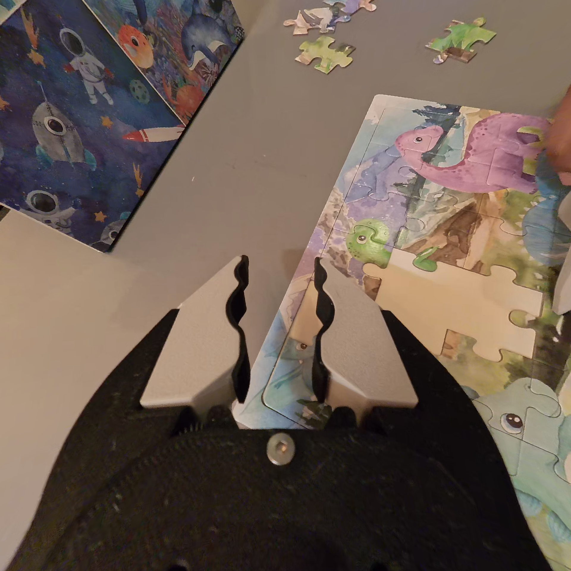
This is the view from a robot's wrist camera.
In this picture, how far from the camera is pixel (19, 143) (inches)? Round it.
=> 6
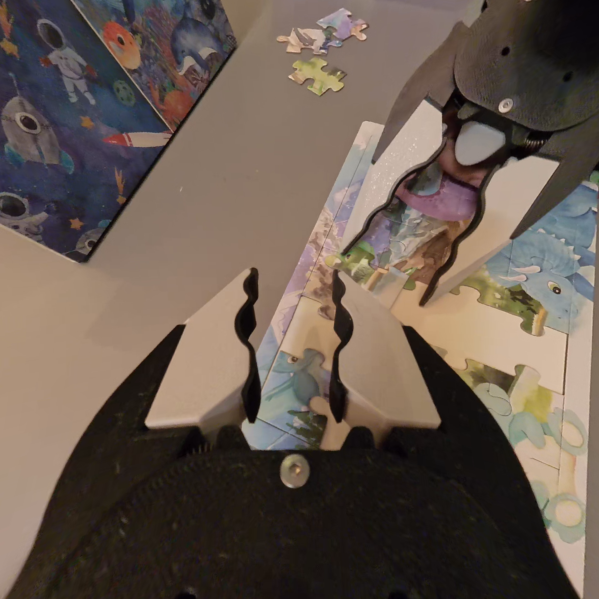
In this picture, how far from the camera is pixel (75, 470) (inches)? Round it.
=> 2
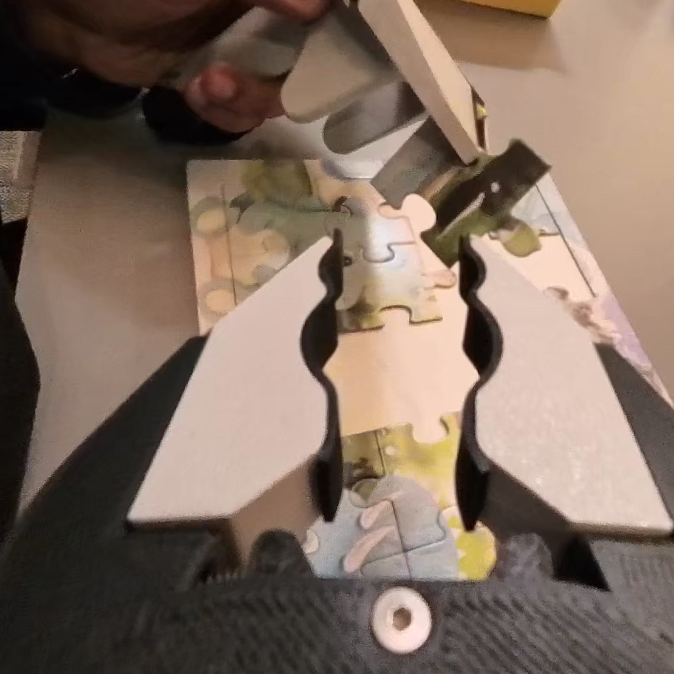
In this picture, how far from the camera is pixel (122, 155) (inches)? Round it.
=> 10
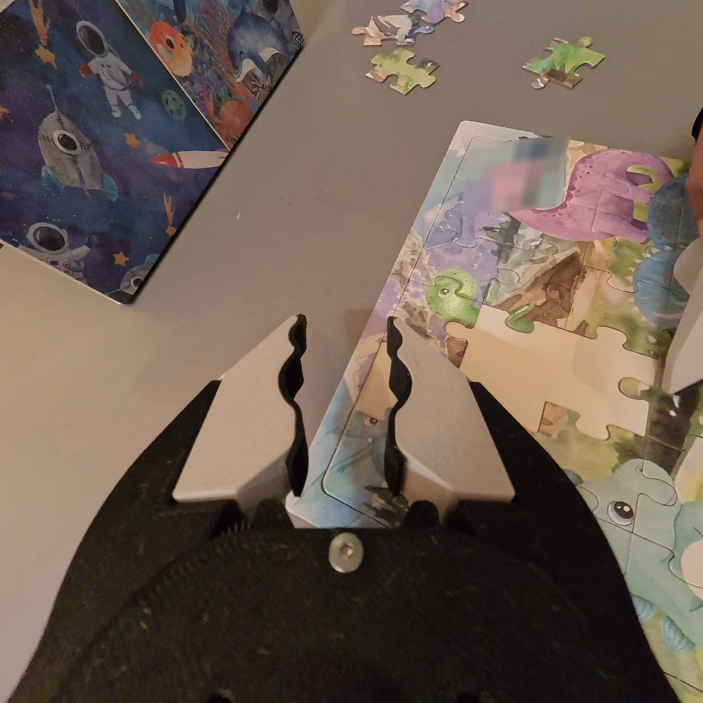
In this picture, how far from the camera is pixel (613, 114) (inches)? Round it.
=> 9
